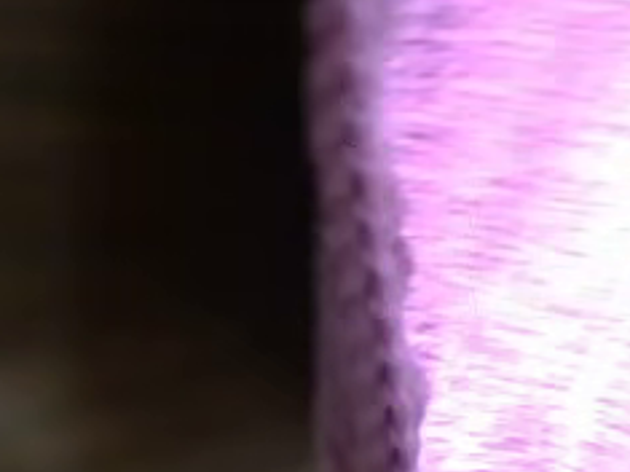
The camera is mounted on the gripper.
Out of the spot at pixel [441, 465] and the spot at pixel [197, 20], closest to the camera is the spot at pixel [197, 20].
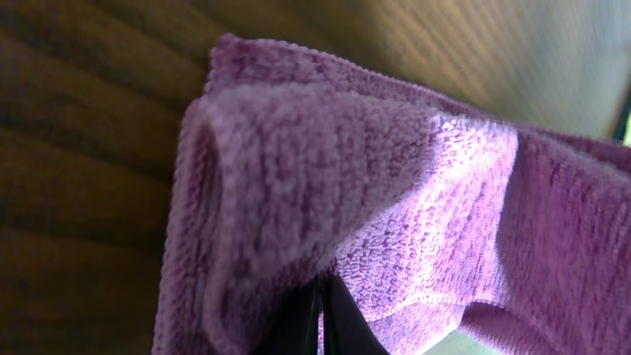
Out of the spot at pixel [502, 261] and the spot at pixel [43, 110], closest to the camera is the spot at pixel [43, 110].
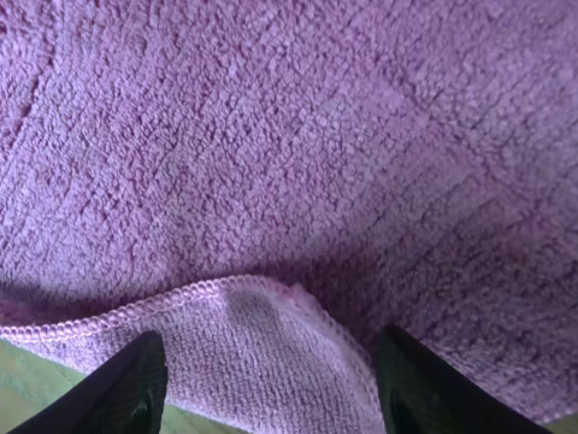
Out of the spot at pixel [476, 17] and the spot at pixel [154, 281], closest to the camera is the spot at pixel [476, 17].
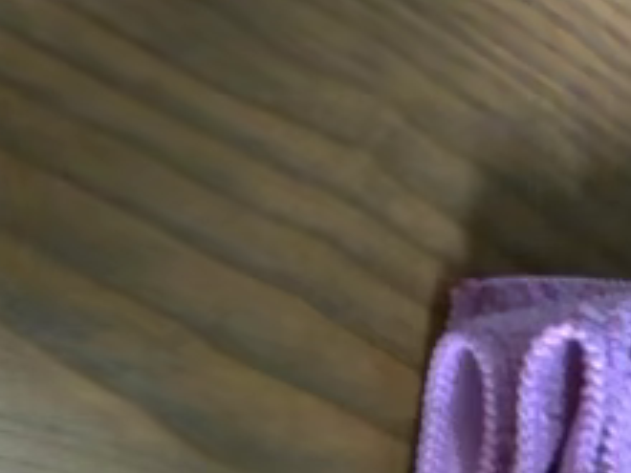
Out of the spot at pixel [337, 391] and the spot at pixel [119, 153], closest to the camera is the spot at pixel [119, 153].
